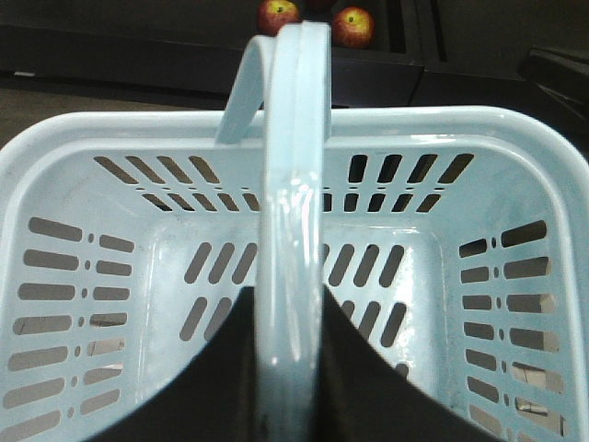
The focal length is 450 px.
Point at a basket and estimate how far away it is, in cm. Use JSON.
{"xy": [446, 239], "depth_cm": 30.6}
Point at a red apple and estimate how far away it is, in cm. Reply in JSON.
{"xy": [352, 28], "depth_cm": 73.9}
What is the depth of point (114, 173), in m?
0.266
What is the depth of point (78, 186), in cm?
24.6
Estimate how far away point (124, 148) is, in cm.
22.0
